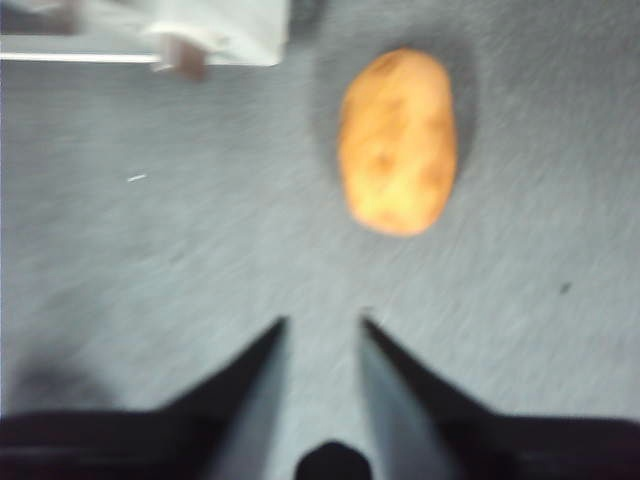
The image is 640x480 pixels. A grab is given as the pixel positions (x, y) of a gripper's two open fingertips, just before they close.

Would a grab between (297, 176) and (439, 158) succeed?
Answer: No

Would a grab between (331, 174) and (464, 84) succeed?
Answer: Yes

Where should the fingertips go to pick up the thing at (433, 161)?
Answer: [[325, 149], [473, 138]]

